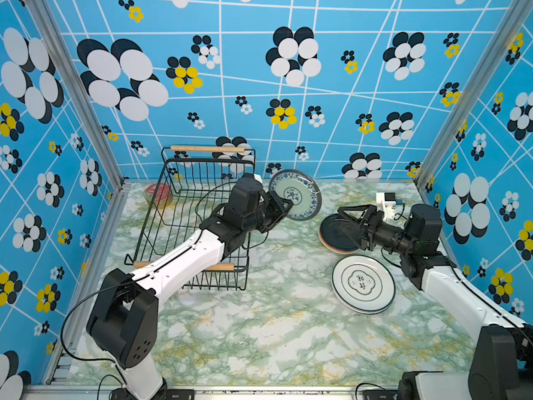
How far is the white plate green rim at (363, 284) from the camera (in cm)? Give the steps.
Opposite edges: (331, 284), (395, 284)
Physical size ≈ 18.4 cm
Size in pixels = 395 − 331 = 64 px
Focal length ≈ 320 px
Depth = focal length × physical size / size in pixels = 320 × 18.4 / 64 = 92.0 cm
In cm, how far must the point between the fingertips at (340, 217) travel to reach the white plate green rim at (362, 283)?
24.2
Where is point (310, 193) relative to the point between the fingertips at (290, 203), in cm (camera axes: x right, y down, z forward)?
5.7, -2.6, 2.7
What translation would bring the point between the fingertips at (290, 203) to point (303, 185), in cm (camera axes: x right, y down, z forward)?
3.8, -4.9, 2.8
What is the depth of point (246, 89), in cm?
98.5
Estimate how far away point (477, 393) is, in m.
0.46
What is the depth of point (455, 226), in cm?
106.4
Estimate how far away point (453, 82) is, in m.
0.96
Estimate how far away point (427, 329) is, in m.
0.87
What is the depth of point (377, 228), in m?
0.74
